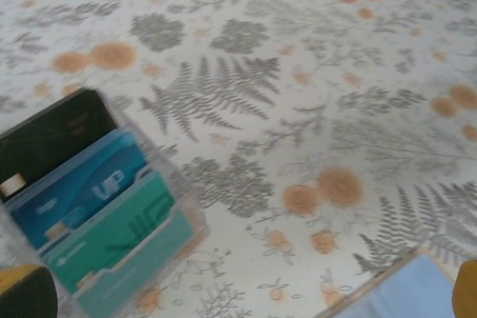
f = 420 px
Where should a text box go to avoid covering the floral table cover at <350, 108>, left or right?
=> Left
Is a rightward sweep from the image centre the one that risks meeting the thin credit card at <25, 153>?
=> No
